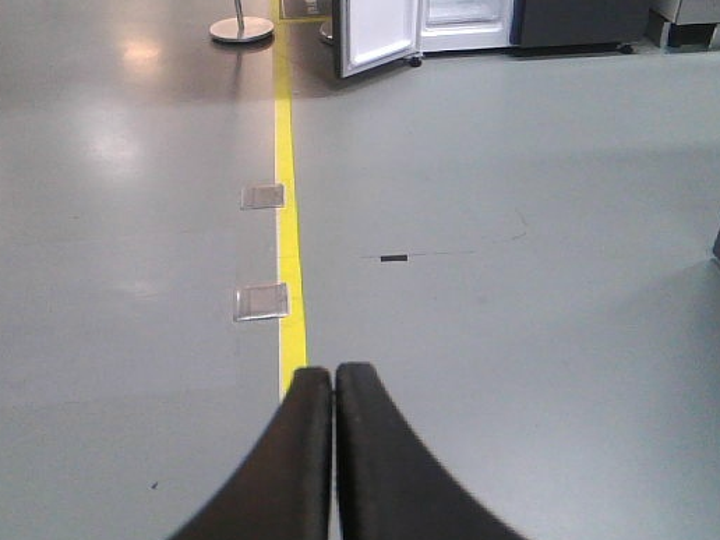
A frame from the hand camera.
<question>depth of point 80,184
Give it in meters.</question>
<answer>about 2.074 m</answer>
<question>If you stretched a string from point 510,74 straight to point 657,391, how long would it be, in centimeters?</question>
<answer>about 164.5 cm</answer>
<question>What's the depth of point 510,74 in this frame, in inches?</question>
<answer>about 107.5 in</answer>
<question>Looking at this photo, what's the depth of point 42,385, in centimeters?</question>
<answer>about 142.5 cm</answer>
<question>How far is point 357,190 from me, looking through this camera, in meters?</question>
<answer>about 2.055 m</answer>
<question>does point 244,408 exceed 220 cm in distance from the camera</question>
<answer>no</answer>
